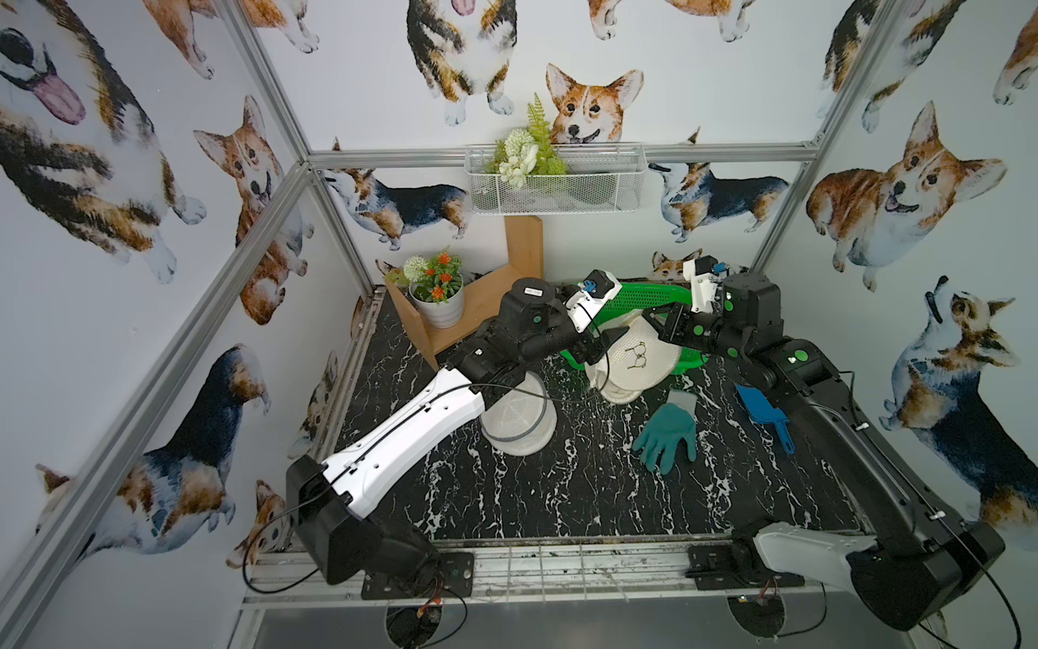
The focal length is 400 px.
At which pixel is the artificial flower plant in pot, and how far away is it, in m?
(436, 284), 0.942 m
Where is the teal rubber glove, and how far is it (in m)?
(673, 422), 0.952 m
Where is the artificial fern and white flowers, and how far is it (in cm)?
(523, 153), 80.3 cm
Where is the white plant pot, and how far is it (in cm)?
(447, 313), 99.1 cm
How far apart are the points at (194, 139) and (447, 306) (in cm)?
51.8
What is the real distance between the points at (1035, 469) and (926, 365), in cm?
20.5
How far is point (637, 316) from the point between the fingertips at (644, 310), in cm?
2.0
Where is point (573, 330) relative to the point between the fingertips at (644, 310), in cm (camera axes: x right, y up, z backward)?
-13.4, -3.3, 12.0
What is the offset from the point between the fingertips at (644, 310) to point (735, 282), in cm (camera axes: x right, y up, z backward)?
7.9, 3.3, 17.8
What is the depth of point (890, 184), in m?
0.788
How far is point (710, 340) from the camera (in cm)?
59.9
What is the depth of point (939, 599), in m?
0.388
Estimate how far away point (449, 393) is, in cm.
48.3
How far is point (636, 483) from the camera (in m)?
0.867
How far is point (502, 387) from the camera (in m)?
0.513
